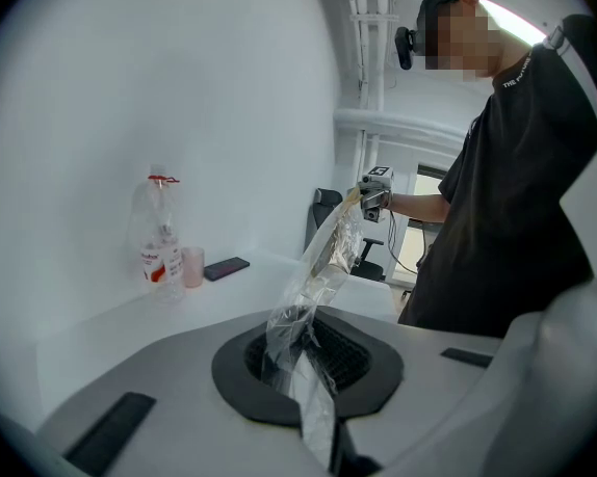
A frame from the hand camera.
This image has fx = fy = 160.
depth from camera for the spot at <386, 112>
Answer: 1.30 metres
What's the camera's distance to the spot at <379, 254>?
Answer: 2.15 metres
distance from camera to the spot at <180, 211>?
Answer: 0.35 metres
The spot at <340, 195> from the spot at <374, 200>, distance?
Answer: 1.39 metres
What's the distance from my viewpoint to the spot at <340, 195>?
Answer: 1.67 metres
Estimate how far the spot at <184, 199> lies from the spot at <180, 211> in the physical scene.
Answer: 0.03 metres
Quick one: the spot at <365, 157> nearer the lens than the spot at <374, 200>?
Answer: no
